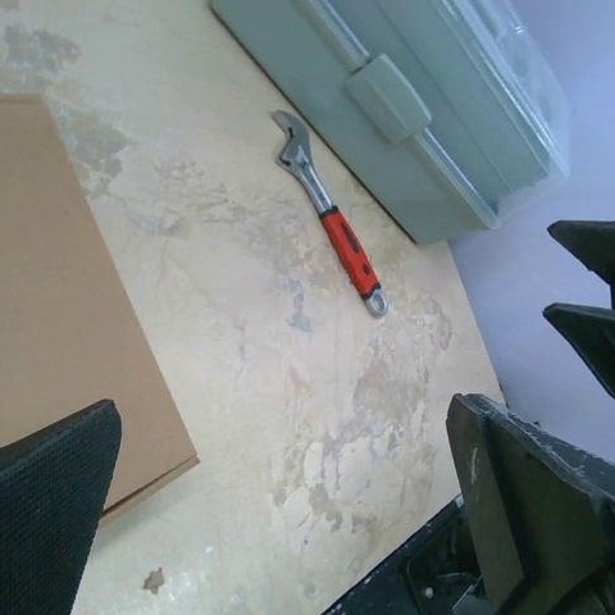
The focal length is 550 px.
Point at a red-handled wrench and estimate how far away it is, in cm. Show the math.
Location: (292, 159)
Edge pixels: (275, 111), (373, 314)
Size in the image = √((373 - 275)² + (314 - 111)²) = 225 px
True size ≈ 25.4 cm
Depth = focal length · true size / size in the image = 550 · 25.4 / 225 = 62.1 cm
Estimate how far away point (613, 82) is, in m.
0.700
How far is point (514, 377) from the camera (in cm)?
84.3
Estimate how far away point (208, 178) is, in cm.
52.1
